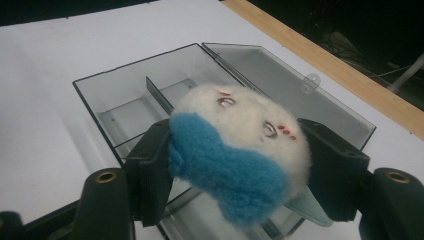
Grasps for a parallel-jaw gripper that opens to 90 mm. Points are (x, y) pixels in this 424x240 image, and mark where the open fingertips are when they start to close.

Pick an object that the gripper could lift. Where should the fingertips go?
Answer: [[303, 88], [320, 76]]

